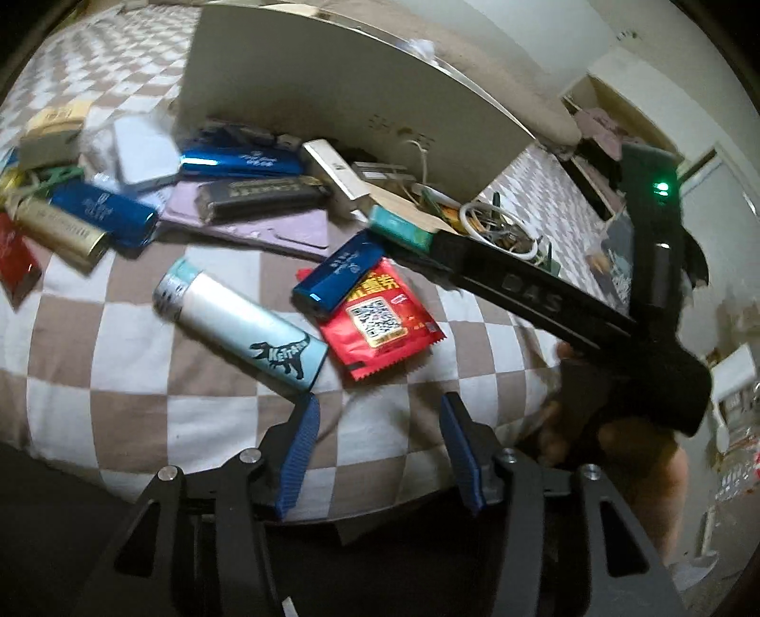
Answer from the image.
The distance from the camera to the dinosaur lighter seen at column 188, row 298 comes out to 105 mm.
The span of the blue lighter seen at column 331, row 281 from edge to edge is 21 mm.
